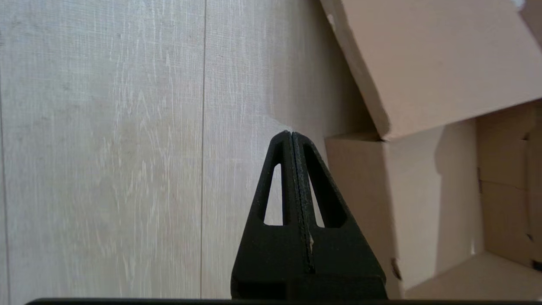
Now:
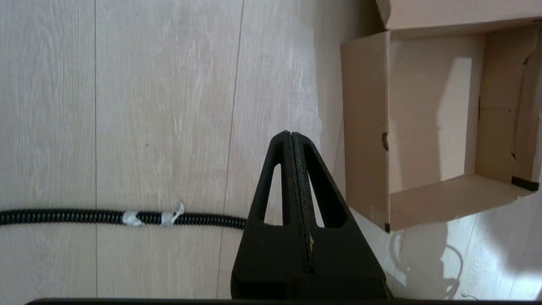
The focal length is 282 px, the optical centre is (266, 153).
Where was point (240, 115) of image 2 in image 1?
[213, 240]
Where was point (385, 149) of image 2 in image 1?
[397, 276]
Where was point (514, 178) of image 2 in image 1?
[536, 263]
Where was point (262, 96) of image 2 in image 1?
[239, 212]
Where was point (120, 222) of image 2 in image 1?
out of view
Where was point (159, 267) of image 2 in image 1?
out of view
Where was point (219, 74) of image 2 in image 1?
[181, 196]
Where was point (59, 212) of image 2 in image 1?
out of view
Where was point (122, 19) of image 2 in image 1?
[46, 150]
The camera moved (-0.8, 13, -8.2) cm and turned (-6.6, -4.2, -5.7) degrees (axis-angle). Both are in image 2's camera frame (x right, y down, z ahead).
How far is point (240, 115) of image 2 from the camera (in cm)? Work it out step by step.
Match in image 1: (213, 240)
Lens distortion: small
Without the rotation = (213, 240) rotated by (6.6, 4.2, 5.7) degrees = (229, 200)
Shift in y = 200 - 115 = 85 px
Pixels from centre = 200 - 153 = 47 px
Depth = (focal length * move down - pixels from centre * move ahead) / shift = (282 * 13 - 47 * (-8.2)) / 85 = (3666 - (-385.4)) / 85 = 4051.4 / 85 = 47.7 cm
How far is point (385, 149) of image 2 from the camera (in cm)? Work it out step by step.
Match in image 1: (397, 276)
Lens distortion: small
Without the rotation = (397, 276) rotated by (6.6, 4.2, 5.7) degrees = (405, 256)
Shift in y = 256 - 149 = 107 px
Pixels from centre = 256 - 153 = 103 px
Depth = (focal length * move down - pixels from centre * move ahead) / shift = (282 * 13 - 103 * (-8.2)) / 107 = (3666 - (-844.6)) / 107 = 4510.6 / 107 = 42.2 cm
